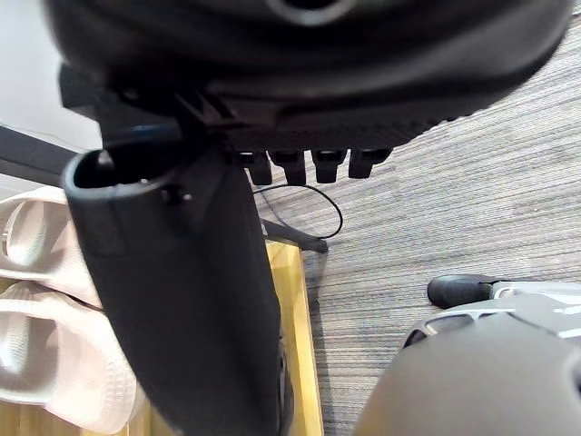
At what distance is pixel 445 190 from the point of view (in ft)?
1.767

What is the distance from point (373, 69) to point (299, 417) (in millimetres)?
579

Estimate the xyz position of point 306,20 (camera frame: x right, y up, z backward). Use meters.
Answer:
(0.001, 0.029, -0.039)

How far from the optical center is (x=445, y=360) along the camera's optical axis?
5.64 inches

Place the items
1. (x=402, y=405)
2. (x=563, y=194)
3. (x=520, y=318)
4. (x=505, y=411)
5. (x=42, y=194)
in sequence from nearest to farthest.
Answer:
(x=505, y=411) < (x=402, y=405) < (x=520, y=318) < (x=42, y=194) < (x=563, y=194)

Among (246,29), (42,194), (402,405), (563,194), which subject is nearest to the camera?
(246,29)

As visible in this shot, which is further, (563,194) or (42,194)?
(563,194)

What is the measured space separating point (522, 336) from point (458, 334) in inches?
1.23

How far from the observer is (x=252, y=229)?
6.3 cm

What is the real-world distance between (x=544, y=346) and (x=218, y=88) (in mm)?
185

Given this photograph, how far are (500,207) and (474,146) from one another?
0.128 metres

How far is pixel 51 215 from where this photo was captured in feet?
0.828

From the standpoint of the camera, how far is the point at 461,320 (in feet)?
0.646

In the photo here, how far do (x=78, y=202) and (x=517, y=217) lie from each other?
607 mm

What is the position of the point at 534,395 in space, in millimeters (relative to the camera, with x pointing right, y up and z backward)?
(94, -69, -105)

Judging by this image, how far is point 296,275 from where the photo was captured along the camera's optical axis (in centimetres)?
54.3

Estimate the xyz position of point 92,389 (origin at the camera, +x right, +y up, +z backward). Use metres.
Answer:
(-0.146, -0.120, -0.192)

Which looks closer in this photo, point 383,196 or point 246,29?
point 246,29

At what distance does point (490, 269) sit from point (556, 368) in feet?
1.415

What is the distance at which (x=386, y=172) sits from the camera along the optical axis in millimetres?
599

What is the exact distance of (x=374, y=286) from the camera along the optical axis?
1.854ft

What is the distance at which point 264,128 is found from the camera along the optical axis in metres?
0.058

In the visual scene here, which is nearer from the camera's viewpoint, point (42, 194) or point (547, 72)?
point (42, 194)
